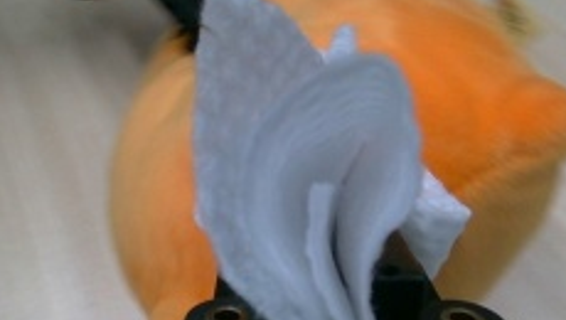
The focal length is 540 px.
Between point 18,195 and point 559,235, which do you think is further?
point 18,195

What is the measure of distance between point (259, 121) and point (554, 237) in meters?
0.16

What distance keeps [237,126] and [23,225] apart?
0.554 feet

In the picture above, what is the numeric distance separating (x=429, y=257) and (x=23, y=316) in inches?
6.37

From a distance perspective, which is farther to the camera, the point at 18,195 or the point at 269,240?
the point at 18,195

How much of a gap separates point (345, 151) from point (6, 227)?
0.18 m

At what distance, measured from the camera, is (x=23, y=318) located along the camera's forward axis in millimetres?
189

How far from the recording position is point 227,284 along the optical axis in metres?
0.08

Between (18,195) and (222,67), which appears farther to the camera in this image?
(18,195)

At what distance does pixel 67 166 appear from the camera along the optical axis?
0.23 metres

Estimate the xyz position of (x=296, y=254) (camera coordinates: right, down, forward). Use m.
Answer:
(0.002, 0.014, 0.077)

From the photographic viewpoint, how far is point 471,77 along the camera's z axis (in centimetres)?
13.4

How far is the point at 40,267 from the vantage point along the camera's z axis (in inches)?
7.98

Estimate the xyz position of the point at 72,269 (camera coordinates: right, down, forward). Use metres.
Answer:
(-0.081, 0.042, 0.202)

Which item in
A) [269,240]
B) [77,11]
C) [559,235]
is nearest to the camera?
[269,240]

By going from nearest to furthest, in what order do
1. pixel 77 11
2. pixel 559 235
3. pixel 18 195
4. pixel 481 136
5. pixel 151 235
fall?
1. pixel 151 235
2. pixel 481 136
3. pixel 559 235
4. pixel 18 195
5. pixel 77 11

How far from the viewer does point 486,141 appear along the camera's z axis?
0.13 m

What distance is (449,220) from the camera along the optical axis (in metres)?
0.09

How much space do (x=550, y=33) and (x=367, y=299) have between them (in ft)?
0.81

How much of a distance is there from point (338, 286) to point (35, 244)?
0.17 m

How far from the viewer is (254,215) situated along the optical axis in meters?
0.08

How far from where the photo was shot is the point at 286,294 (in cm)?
7.5

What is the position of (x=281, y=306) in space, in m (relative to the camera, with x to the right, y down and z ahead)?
(0.000, 0.021, 0.074)
